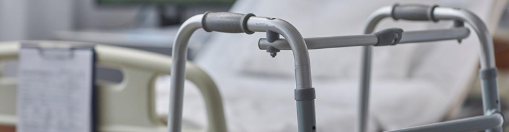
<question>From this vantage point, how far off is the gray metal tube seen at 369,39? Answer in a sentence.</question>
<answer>I'd estimate 7.8 ft.</answer>
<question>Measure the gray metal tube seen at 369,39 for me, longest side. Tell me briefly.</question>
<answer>Roughly 1.4 ft.</answer>
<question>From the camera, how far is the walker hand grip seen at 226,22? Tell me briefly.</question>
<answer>About 7.5 ft from the camera.</answer>
